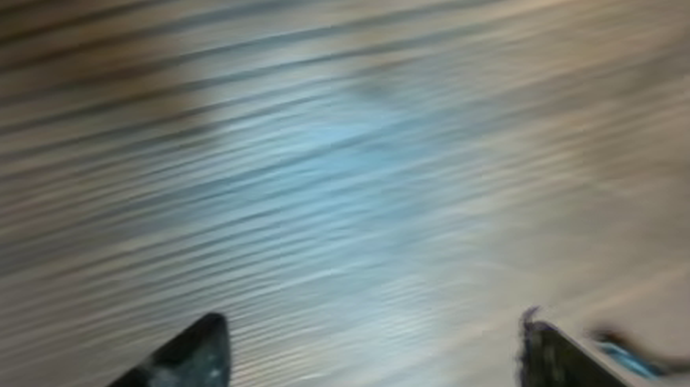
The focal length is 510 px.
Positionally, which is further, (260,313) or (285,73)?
(260,313)

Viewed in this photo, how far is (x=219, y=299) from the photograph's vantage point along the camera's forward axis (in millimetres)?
143

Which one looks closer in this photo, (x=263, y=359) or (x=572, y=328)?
(x=263, y=359)

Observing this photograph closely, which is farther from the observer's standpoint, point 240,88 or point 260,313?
point 260,313

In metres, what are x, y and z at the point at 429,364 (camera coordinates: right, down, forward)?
(0.031, 0.062, 0.188)

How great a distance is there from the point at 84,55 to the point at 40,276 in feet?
0.194

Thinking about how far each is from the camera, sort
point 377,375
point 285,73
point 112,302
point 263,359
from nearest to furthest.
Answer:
point 285,73
point 112,302
point 263,359
point 377,375

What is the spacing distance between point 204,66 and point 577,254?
13.0 cm

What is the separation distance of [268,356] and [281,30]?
0.105m

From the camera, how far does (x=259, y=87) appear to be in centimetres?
10.5

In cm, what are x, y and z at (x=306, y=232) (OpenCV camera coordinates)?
(-1.0, 1.0, 13.4)

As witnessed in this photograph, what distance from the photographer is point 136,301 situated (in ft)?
0.450

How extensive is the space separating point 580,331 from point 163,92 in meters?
0.175

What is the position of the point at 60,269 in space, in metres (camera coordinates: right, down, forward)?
(-0.066, 0.018, 0.126)

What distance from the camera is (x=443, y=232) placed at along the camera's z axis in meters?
0.144

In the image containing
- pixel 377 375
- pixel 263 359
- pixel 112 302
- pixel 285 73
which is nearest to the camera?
pixel 285 73

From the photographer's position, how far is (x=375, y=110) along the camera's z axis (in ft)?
0.375

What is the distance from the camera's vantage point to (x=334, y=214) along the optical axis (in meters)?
0.132

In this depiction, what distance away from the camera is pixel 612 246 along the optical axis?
0.544 feet

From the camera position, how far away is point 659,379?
242 mm

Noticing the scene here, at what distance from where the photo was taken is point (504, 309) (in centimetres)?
17.5

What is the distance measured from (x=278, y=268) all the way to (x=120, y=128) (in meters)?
0.055

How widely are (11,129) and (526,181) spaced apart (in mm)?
120
